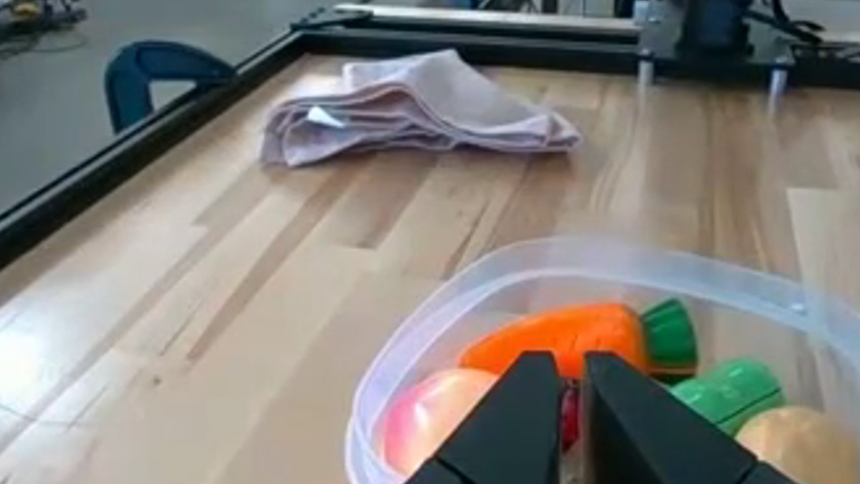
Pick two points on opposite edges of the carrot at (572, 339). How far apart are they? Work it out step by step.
Real size ≈ 8.3 cm
Edge pixels: (479, 342), (693, 337)
Apparent size = √((693 - 479)² + (342 - 337)²) = 214 px
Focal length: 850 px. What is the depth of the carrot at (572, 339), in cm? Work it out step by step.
Distance from the camera = focal length · real size / apparent size = 850 · 8.3 / 214 = 33.0 cm
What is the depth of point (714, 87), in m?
0.703
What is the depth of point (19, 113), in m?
2.965
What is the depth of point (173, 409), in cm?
34.6
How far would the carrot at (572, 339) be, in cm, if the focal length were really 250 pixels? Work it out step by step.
Distance from the camera = focal length · real size / apparent size = 250 · 8.3 / 214 = 9.7 cm
